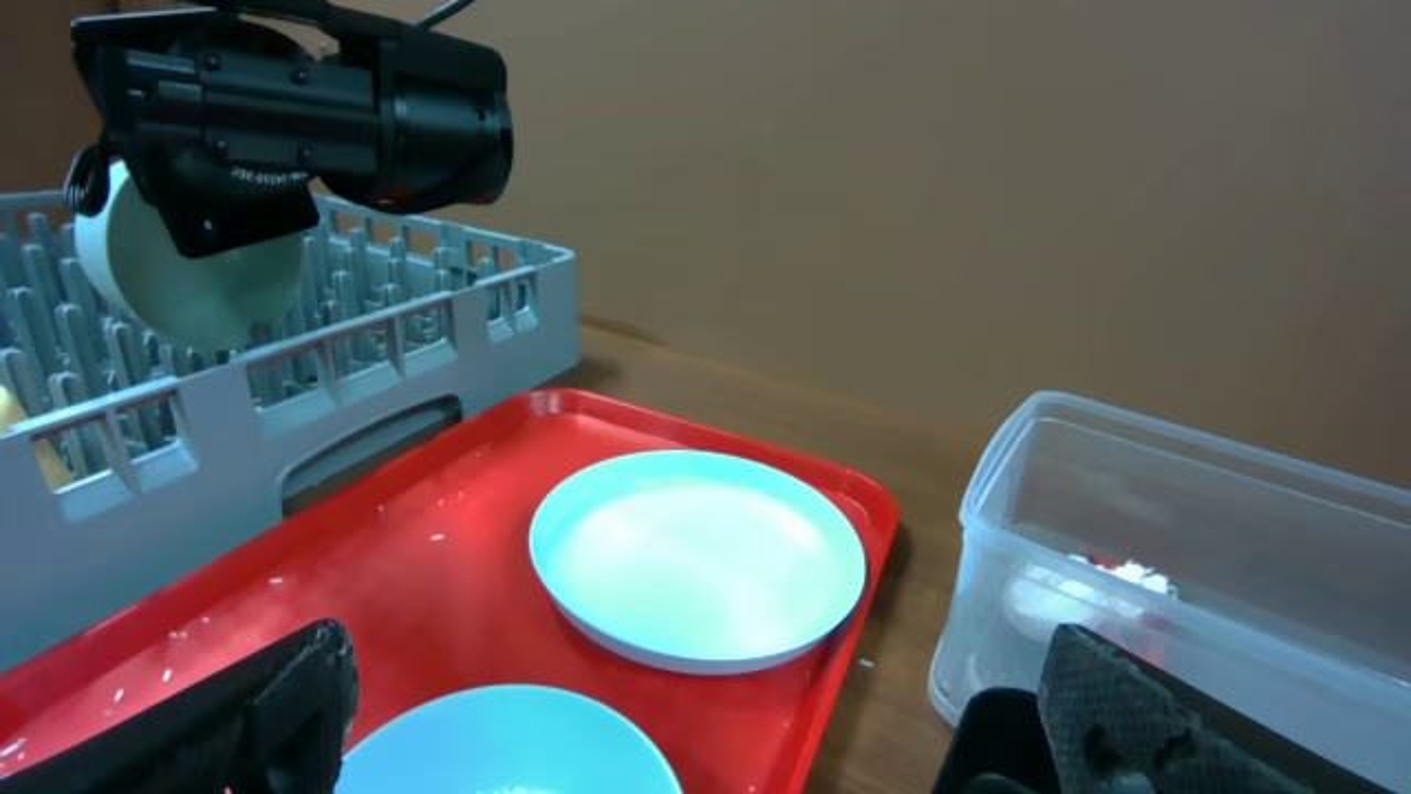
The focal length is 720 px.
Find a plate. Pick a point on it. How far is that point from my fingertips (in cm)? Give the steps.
Where the fingertips would meet: at (696, 657), depth ~ 9.5 cm
Plate: at (697, 554), depth ~ 41.2 cm
Forward = object depth - fingertip depth = 41.2 - 9.5 = 31.7 cm
Right of the fingertips ~ 0.0 cm
Down from the fingertips ~ 5.7 cm
Total distance = sqrt(forward**2 + right**2 + down**2) = sqrt(31.7**2 + 0.0**2 + 5.7**2) = 32.2 cm
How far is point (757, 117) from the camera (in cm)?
59.7
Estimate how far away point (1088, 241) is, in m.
0.52
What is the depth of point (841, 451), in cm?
55.4
